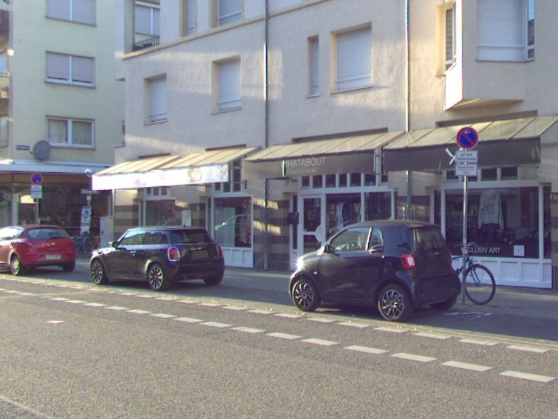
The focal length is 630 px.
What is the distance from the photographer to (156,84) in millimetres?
23563

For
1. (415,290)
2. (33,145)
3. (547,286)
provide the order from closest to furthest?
(415,290) → (547,286) → (33,145)

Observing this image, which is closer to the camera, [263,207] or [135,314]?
[135,314]

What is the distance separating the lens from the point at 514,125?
13.0 meters

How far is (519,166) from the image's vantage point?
1214cm

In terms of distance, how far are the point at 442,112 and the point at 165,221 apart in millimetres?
12432

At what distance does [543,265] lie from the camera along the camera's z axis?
12.8 m

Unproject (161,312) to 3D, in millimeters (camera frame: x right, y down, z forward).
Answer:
(-1957, 1692, 11124)

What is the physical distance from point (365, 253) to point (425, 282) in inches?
41.2

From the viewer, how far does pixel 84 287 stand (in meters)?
16.5

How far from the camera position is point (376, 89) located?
1588 cm

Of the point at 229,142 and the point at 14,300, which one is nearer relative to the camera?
the point at 14,300

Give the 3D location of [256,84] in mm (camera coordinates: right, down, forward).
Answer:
(-635, -3647, 19206)

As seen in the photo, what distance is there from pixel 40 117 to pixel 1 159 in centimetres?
274

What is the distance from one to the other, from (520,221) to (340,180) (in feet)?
22.0

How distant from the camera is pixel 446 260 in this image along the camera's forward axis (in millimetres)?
10085

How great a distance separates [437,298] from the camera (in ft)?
32.6

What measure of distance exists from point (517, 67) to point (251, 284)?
8015mm

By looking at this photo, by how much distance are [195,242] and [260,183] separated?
4326 mm

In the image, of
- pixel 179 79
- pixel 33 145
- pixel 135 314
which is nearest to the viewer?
pixel 135 314

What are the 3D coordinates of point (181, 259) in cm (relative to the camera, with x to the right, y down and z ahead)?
(-211, 109, 1459)

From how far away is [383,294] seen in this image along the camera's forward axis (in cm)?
981
